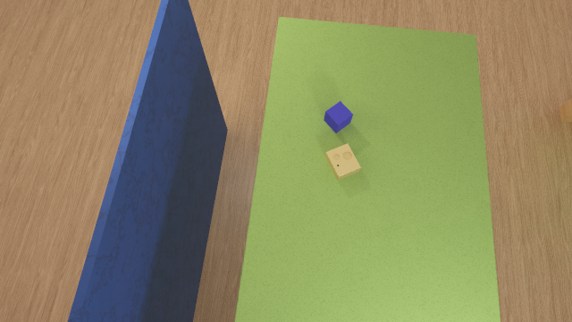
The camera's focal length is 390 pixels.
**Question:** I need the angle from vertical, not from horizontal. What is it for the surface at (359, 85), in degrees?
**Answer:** 90 degrees

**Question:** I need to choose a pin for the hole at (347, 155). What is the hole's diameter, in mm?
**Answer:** 25mm

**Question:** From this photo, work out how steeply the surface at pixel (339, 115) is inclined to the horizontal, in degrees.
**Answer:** 1 degree

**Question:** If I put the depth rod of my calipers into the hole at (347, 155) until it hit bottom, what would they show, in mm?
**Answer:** 6mm

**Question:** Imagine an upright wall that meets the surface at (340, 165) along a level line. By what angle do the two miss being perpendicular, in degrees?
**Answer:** 2 degrees

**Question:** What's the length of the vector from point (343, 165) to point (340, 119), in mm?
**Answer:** 125mm

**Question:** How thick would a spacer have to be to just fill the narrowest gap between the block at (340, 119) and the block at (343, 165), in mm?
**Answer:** 49mm

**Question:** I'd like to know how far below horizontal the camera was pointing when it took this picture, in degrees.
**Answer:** 69 degrees

